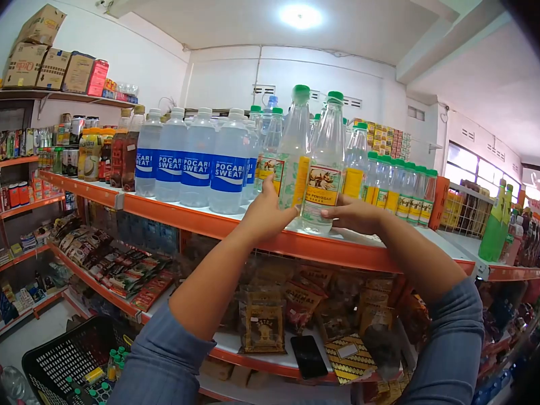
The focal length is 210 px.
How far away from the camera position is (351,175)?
534 mm

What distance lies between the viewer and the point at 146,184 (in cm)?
39.9

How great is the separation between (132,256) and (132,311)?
27.6 cm

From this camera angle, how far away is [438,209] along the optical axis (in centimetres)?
55.9

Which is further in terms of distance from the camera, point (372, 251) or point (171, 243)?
point (171, 243)

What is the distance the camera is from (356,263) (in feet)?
1.131

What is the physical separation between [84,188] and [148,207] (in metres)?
0.312

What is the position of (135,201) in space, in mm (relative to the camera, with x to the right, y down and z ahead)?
(-306, -4, 401)

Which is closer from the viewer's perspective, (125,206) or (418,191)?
(125,206)

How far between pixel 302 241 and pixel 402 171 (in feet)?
1.390

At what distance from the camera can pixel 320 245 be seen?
0.349 m

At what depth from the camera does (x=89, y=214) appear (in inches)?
37.65

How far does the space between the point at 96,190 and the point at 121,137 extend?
16.5cm

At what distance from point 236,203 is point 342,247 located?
0.712ft

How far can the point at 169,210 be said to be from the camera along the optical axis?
1.250 feet

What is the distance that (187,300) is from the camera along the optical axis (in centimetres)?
22.6

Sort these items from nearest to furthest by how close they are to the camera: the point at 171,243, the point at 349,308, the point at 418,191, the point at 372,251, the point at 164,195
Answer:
the point at 372,251
the point at 164,195
the point at 418,191
the point at 349,308
the point at 171,243

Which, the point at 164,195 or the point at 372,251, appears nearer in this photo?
the point at 372,251

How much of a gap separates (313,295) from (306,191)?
1.376 feet

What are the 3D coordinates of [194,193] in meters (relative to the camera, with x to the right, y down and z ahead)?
(-0.155, -0.018, 0.406)

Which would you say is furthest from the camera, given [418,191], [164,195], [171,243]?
[171,243]

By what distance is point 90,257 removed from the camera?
0.598 metres

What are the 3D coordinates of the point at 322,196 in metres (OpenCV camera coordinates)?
(0.090, -0.010, 0.345)
